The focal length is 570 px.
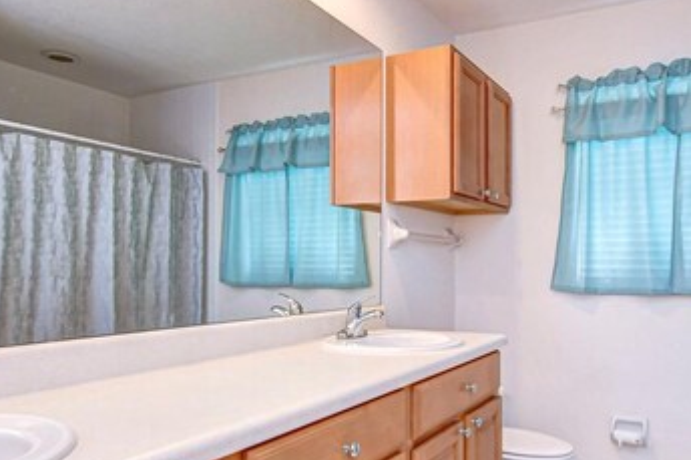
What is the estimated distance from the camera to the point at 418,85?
224 centimetres

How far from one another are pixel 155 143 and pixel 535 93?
6.19 ft

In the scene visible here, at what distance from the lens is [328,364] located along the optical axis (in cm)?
150

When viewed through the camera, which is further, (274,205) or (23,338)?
(274,205)

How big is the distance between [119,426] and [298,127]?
1.22 metres

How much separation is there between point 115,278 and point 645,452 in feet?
7.44

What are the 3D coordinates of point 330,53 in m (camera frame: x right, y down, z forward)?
(-0.04, -0.64, 2.08)

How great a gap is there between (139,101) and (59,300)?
1.70 feet

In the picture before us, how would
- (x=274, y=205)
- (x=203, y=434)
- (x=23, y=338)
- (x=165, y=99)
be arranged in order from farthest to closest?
(x=274, y=205), (x=165, y=99), (x=23, y=338), (x=203, y=434)

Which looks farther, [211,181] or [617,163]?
[617,163]

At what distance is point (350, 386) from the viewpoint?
1.21 m

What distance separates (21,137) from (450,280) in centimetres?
206

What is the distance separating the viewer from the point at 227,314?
169cm

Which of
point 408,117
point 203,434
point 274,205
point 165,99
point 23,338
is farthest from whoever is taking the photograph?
point 408,117

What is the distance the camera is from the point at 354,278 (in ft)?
7.07

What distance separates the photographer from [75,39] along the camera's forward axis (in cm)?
137

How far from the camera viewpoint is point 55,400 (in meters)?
1.15

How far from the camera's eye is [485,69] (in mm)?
2876

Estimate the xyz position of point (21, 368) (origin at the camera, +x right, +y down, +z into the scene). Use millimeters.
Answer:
(-621, 271, 1218)

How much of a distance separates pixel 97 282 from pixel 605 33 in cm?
235

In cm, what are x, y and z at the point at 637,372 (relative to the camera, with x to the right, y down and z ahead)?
(132, 64, 239)

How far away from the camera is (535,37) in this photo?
2.71 metres
